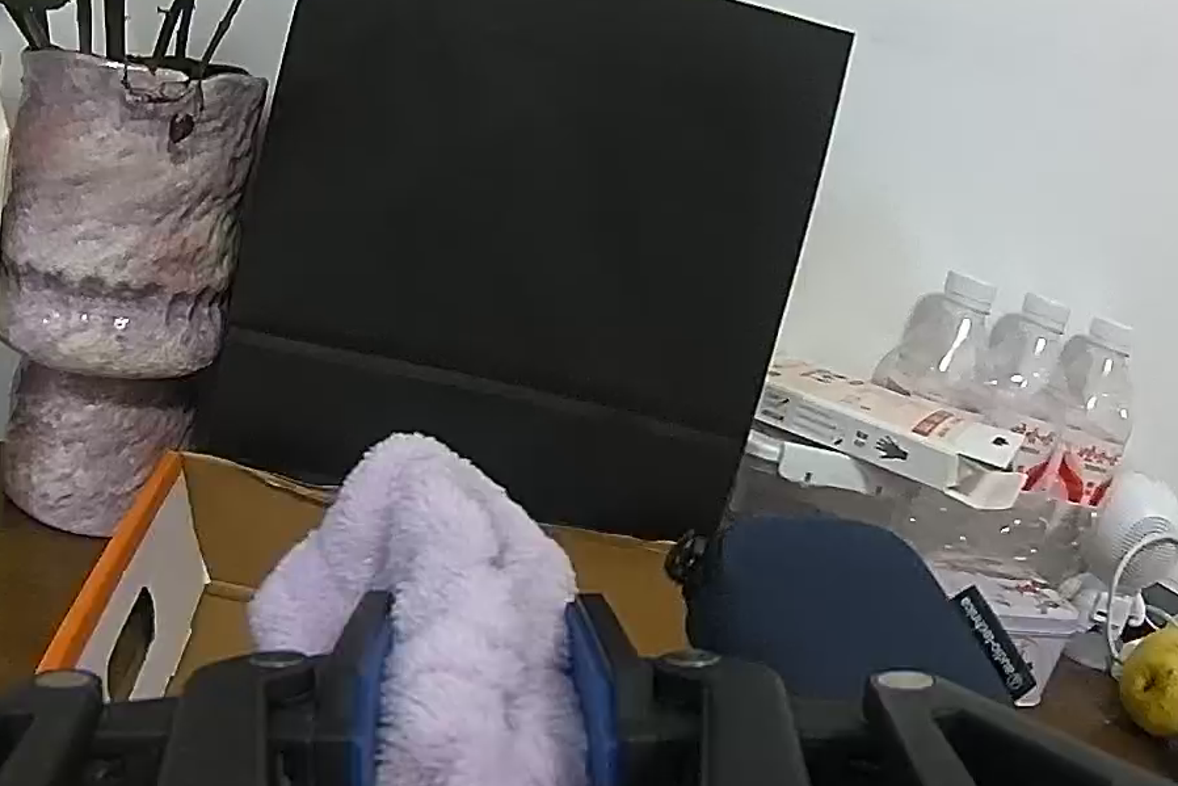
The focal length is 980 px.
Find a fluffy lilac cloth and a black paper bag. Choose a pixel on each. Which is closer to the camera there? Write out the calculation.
Fluffy lilac cloth: pixel (479, 782), depth ≈ 11.0 cm
Black paper bag: pixel (530, 201), depth ≈ 43.6 cm
Compare the depths: 11.0 < 43.6
Answer: fluffy lilac cloth
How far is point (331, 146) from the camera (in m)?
0.427
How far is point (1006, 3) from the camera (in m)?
0.517
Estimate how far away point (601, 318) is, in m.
0.449
